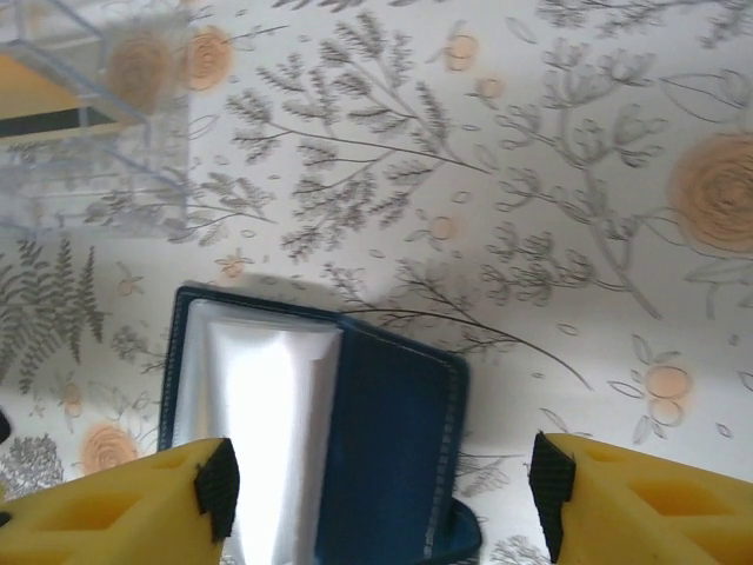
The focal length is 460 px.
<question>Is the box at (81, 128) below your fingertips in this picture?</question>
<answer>No.</answer>
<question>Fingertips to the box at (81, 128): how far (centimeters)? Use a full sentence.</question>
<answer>The Euclidean distance from the gripper fingertips to the box at (81, 128) is 19.4 cm.</answer>
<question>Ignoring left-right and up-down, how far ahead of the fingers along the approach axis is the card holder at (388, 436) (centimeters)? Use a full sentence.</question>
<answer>The forward distance from the fingertips along the gripper's pointing direction to the card holder at (388, 436) is 6.3 cm.</answer>
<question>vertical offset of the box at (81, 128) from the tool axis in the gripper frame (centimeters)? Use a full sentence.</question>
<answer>In the gripper's frame, the vertical correction needed to align with the box at (81, 128) is 4.9 cm up.</answer>
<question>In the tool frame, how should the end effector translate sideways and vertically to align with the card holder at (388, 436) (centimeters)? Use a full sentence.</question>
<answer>Aligning the claw with the card holder at (388, 436) in the tool frame takes 0.3 cm right and 5.5 cm down.</answer>
